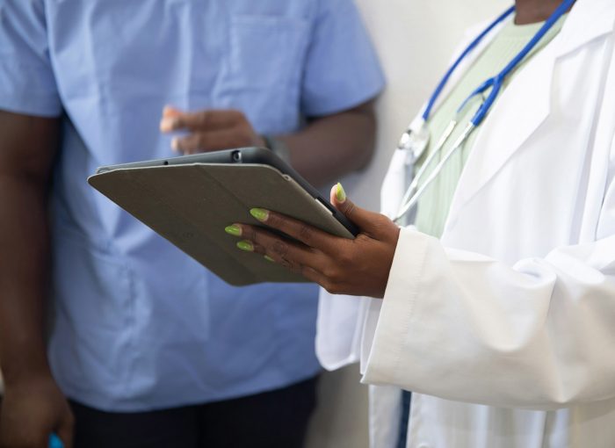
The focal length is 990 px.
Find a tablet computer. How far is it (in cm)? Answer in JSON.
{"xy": [220, 205], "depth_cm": 84.4}
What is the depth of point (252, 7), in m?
1.205
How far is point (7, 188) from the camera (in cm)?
115.5
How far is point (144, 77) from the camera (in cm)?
116.5
